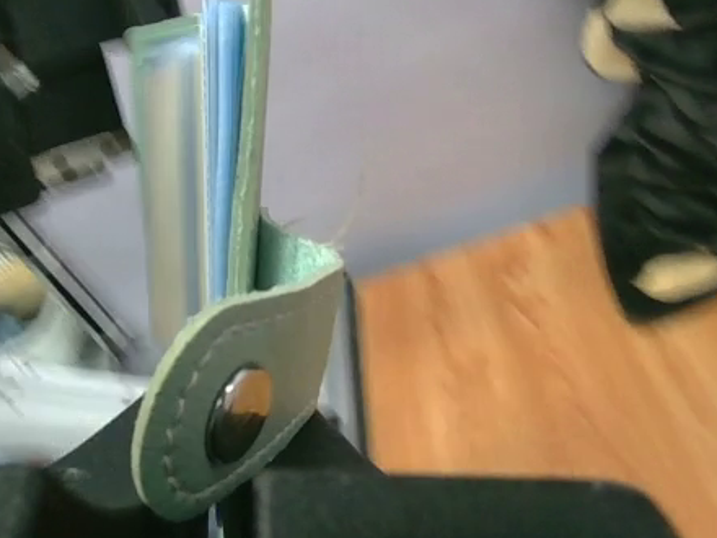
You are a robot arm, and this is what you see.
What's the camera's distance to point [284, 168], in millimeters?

737 millimeters or so.

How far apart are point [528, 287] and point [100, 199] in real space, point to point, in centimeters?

approx 45.4 centimeters

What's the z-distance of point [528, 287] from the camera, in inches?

It's about 26.6 inches away.

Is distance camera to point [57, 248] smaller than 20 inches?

No

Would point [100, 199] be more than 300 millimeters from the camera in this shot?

Yes

